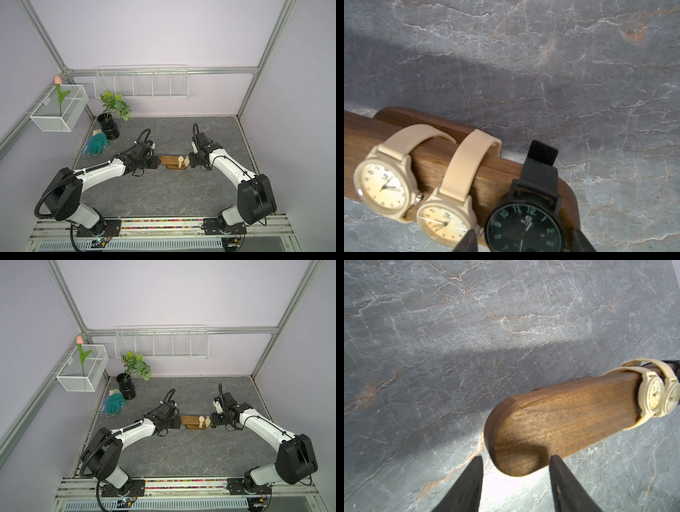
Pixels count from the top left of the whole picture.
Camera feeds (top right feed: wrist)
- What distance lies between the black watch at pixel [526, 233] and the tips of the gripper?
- That's about 0.008 m.
